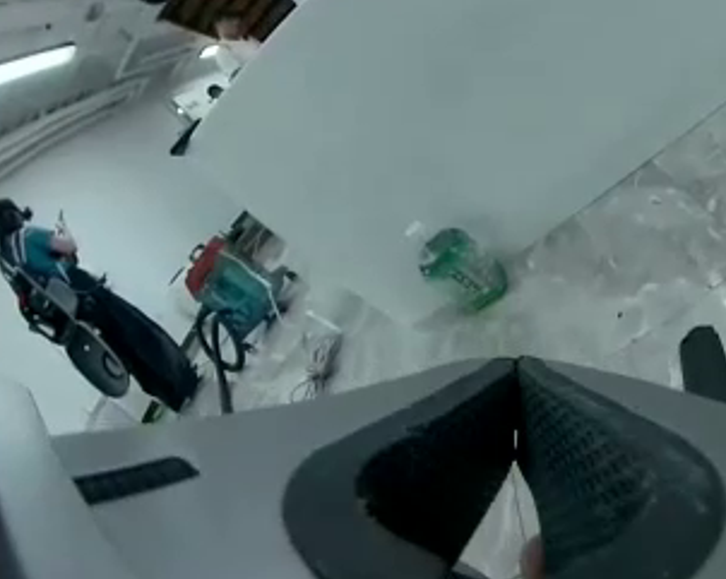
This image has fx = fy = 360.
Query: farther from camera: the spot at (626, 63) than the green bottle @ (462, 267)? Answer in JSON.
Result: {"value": false}
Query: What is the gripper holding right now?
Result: Nothing visible
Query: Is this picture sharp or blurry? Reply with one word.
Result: Blurry
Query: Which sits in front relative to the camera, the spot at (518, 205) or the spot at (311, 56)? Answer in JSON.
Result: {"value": "spot at (311, 56)"}
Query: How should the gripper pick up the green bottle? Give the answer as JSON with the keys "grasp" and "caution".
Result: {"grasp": "open the jaws and close them around the sides of the bottle", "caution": "grip gently so the bottle is not crushed"}
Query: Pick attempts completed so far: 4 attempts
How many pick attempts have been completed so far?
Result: 4 attempts
